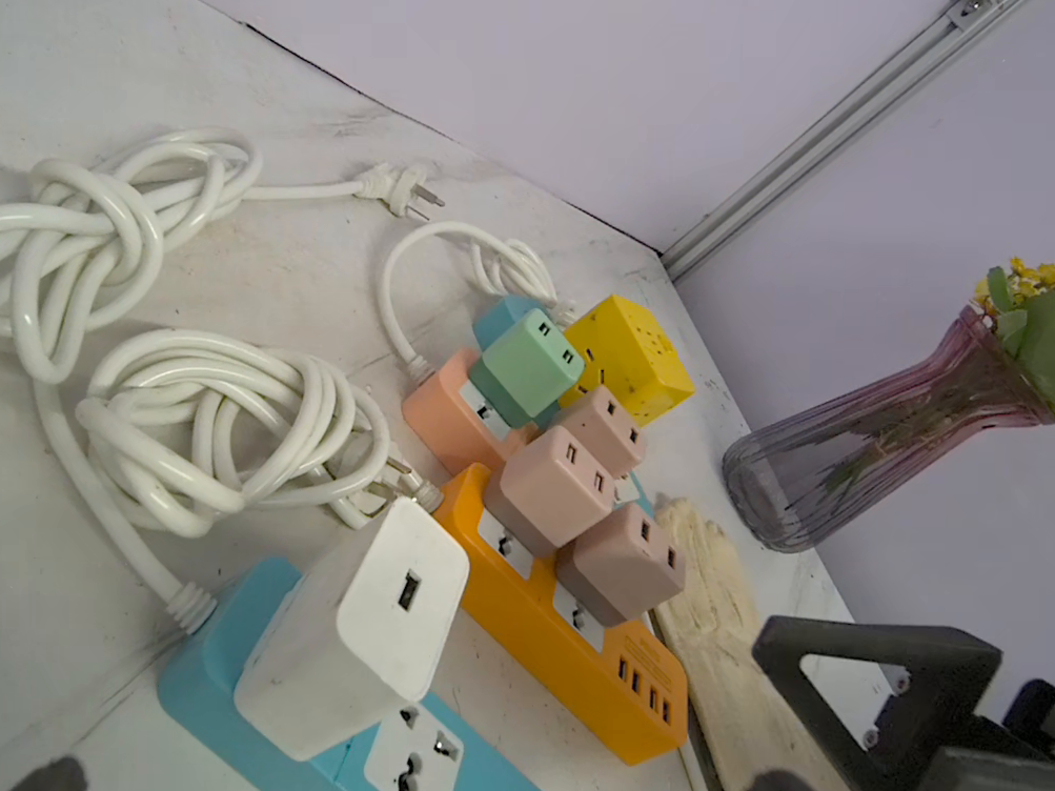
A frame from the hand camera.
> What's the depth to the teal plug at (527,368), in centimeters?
36.4 cm, roughly.
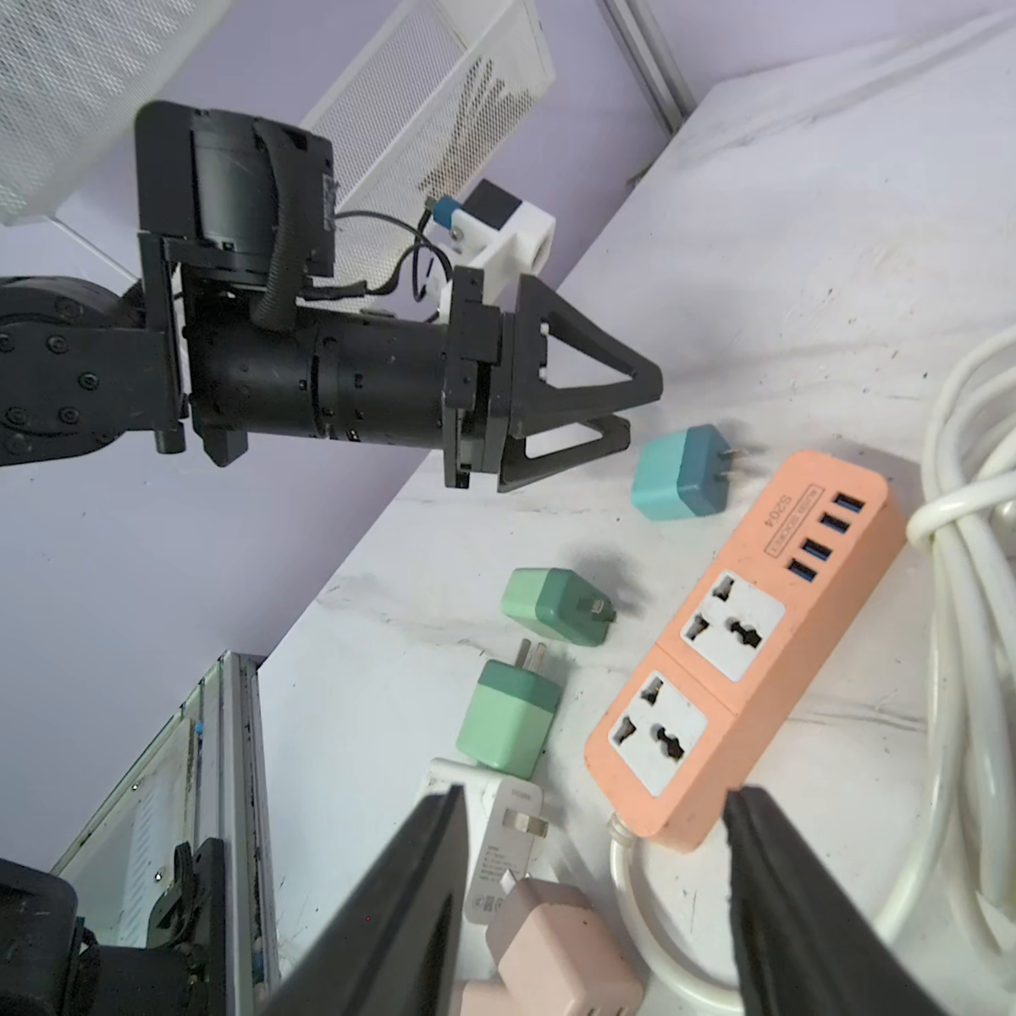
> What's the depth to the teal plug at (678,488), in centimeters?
28.9 cm, roughly.
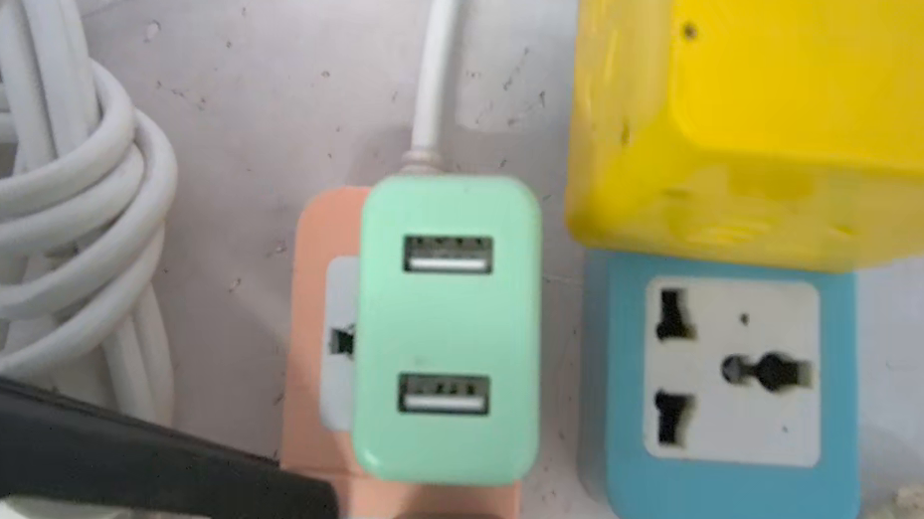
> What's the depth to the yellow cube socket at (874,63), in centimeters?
7.6 cm, roughly.
